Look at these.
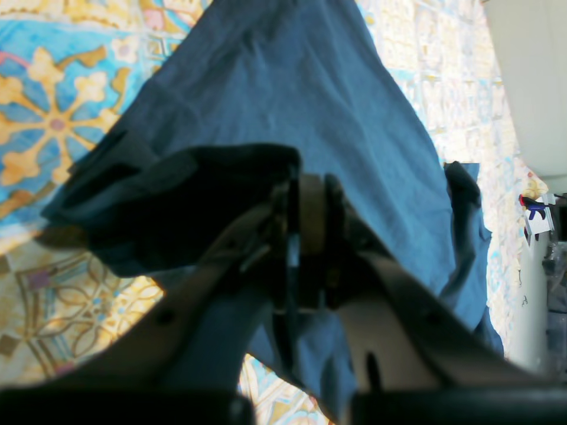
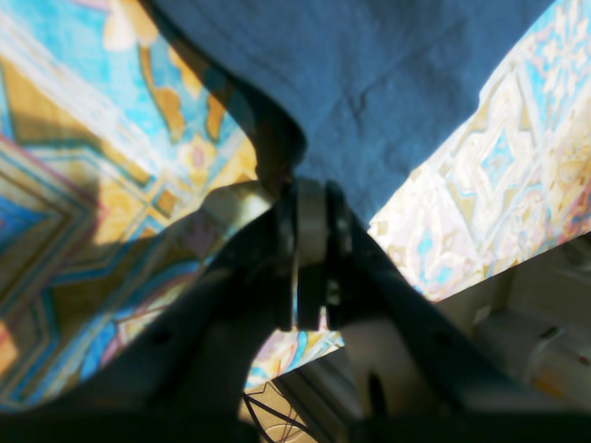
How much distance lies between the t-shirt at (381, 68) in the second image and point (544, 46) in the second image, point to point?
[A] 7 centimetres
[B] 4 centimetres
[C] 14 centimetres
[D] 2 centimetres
[C] 14 centimetres
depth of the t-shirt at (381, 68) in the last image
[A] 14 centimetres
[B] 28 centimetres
[A] 14 centimetres
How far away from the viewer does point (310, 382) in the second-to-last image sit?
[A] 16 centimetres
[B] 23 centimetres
[B] 23 centimetres
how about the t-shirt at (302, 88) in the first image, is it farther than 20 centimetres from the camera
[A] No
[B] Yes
[B] Yes
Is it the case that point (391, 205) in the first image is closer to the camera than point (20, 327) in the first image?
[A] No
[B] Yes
[A] No
